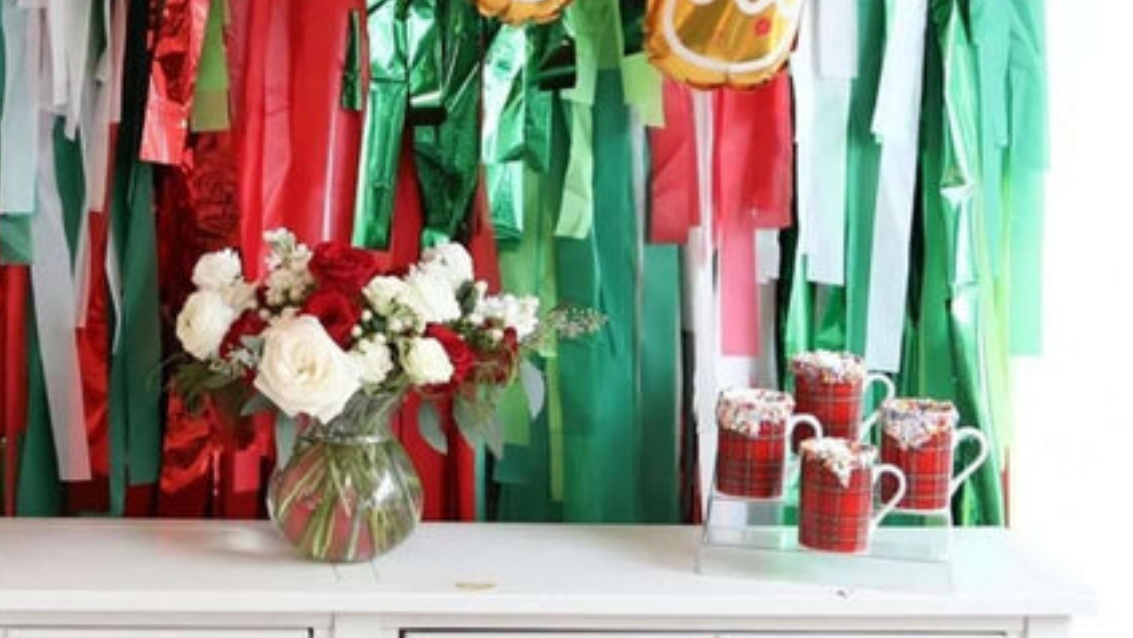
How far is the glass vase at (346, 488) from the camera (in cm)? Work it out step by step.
Opposite edges: (359, 394), (358, 564)
Actual span ≈ 17.0 cm
Span in pixels = √((359 − 358)² + (564 − 394)²) = 170 px
Focal length ≈ 2200 px
Depth = focal length × actual span / span in pixels = 2200 × 17.0 / 170 = 220.0 cm
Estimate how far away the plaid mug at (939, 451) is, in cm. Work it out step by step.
Opposite edges: (931, 398), (931, 521)
Actual span ≈ 12.7 cm
Span in pixels = 521 − 398 = 123 px
Depth = focal length × actual span / span in pixels = 2200 × 12.7 / 123 = 227.2 cm
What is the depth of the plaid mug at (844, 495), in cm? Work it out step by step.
Opposite edges: (849, 439), (849, 554)
Actual span ≈ 11.7 cm
Span in pixels = 554 − 439 = 115 px
Depth = focal length × actual span / span in pixels = 2200 × 11.7 / 115 = 223.8 cm
